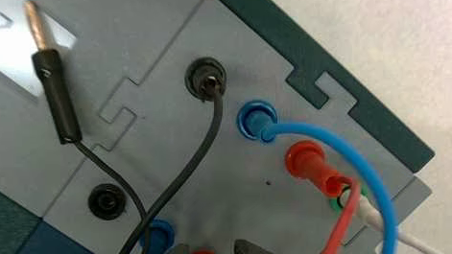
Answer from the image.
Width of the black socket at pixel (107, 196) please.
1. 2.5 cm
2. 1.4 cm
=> 2
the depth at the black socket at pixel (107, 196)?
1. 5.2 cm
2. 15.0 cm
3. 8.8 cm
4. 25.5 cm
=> 2
